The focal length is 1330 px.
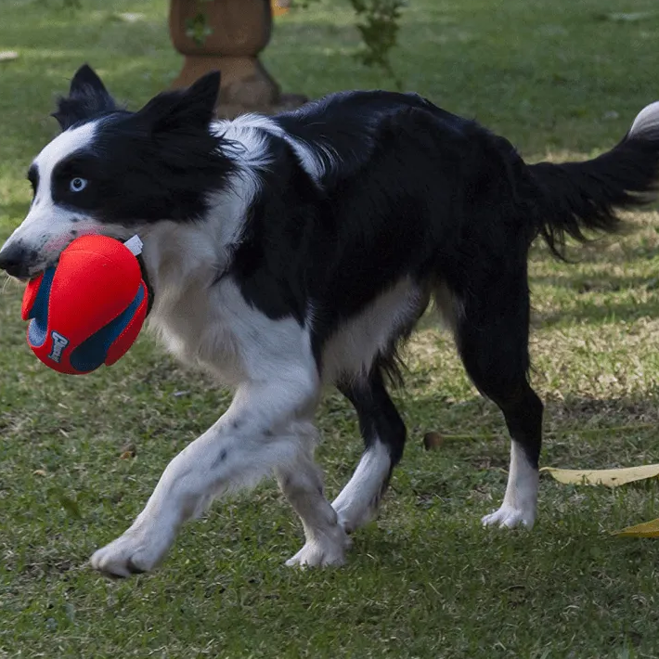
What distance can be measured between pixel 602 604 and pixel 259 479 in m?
1.03

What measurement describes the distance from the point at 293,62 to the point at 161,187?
341 inches

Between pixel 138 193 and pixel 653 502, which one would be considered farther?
pixel 653 502

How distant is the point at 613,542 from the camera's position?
4.00 m

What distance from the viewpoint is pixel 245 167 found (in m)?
3.50

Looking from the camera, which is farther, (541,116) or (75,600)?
(541,116)

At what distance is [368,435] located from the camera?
4.26 metres

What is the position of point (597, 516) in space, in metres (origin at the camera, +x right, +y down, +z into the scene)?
(0.85, 0.59, 4.22)

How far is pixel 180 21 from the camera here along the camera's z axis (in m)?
9.39

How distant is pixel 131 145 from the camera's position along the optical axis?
3274 mm

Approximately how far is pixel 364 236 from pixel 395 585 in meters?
0.99

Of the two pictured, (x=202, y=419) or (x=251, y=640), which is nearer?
(x=251, y=640)

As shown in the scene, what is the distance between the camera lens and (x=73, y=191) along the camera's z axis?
3.19 m

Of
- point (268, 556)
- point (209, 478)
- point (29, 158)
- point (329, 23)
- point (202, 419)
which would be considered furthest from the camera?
point (329, 23)

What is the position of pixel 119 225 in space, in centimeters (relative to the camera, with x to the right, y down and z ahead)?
(-52, -26, 326)

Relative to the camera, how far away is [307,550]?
390 cm

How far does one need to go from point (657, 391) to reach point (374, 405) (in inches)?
59.3

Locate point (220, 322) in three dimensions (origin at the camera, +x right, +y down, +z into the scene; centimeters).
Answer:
(-28, -2, 343)

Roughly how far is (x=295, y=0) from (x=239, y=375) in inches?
456

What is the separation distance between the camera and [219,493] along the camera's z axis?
129 inches

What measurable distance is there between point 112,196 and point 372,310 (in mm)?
986

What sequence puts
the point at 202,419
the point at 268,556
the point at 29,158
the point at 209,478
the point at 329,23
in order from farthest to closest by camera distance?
the point at 329,23
the point at 29,158
the point at 202,419
the point at 268,556
the point at 209,478

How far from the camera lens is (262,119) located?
150 inches
